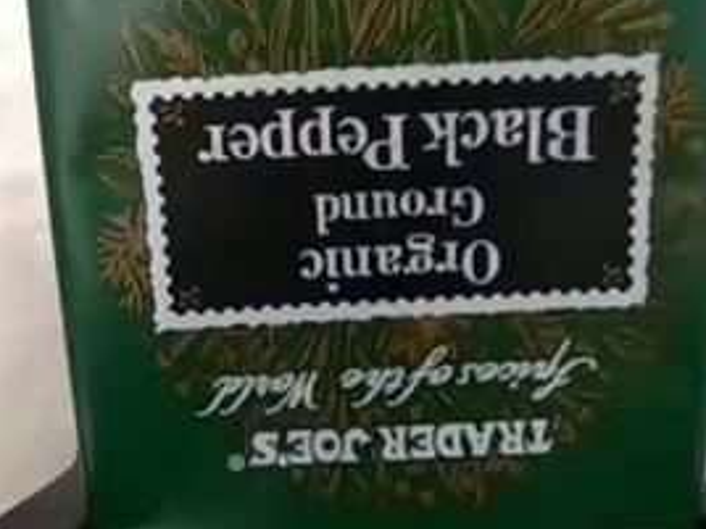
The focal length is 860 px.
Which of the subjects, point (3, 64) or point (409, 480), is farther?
point (3, 64)

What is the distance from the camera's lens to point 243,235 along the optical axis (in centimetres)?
7.4

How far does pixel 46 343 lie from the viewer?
0.125 meters

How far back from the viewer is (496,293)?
77mm

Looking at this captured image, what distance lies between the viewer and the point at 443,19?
0.242 ft

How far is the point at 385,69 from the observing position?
0.074 meters

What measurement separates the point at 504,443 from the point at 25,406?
81 millimetres

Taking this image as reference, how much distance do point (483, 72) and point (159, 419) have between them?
0.136 ft

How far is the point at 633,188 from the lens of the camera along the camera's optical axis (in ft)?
0.252

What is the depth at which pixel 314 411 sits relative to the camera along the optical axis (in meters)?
0.076

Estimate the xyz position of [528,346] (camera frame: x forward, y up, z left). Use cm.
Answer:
(7.7, -0.7, -1.5)

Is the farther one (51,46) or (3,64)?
(3,64)

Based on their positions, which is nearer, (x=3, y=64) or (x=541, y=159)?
(x=541, y=159)

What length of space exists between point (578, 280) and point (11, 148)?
8.1cm

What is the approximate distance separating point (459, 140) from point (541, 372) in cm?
2.2

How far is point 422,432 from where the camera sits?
7.7 centimetres

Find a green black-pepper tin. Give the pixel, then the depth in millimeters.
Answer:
(380,256), 75 millimeters

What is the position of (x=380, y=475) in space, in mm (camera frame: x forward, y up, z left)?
(77, -19, -2)
